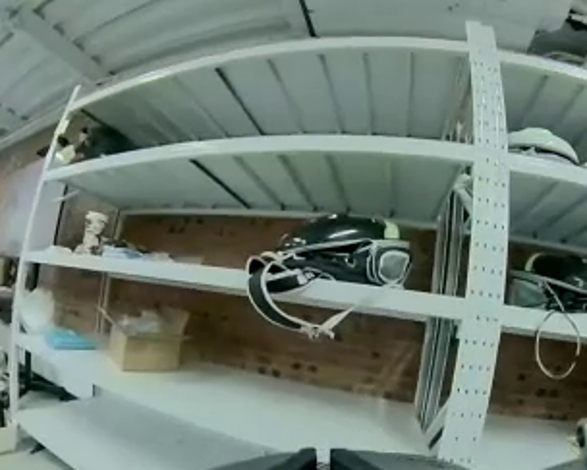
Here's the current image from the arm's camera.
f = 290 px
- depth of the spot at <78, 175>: 127.2 centimeters
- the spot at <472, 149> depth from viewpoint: 72.4 centimeters
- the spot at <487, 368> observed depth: 55.6 centimeters
